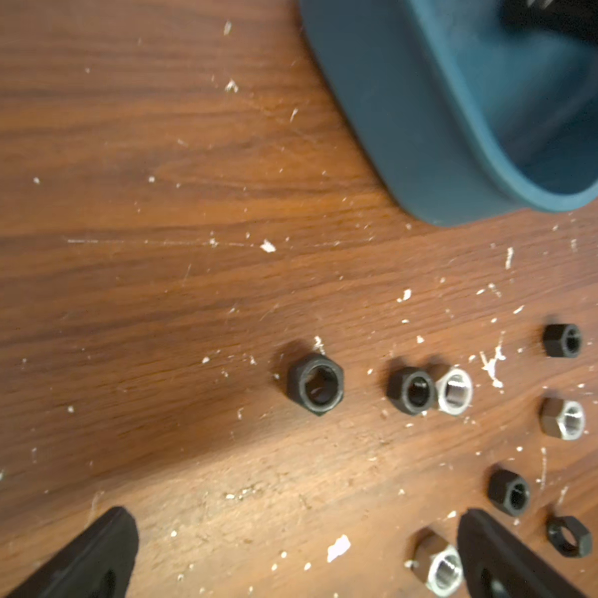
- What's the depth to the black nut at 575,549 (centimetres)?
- 20.6 centimetres.
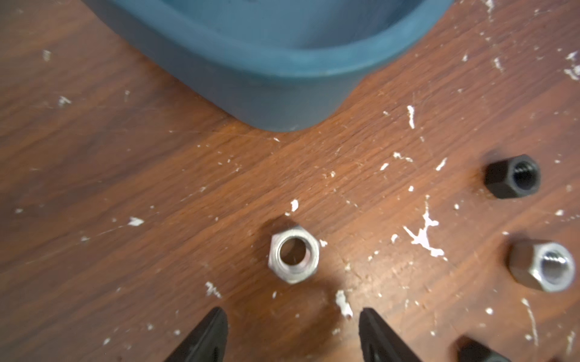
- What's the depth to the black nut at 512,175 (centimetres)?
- 11.2 centimetres.
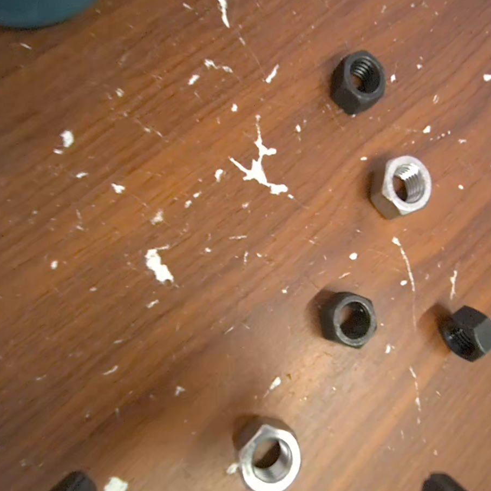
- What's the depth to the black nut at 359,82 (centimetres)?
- 17.0 centimetres.
